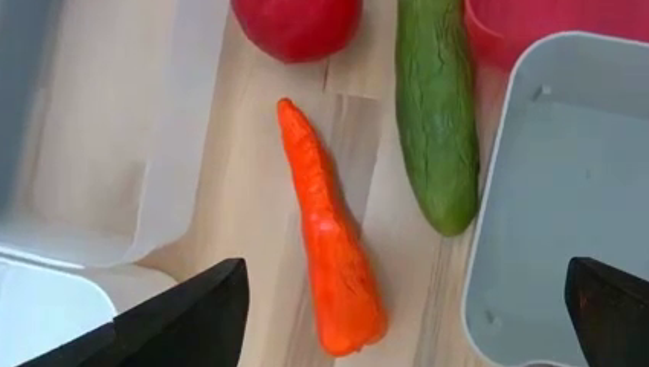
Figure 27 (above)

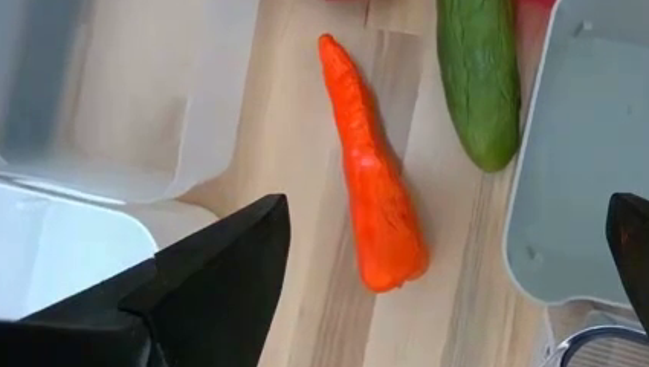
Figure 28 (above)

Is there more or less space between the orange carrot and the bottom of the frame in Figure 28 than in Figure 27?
more

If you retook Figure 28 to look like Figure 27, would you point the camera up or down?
up

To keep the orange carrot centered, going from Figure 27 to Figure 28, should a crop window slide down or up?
up

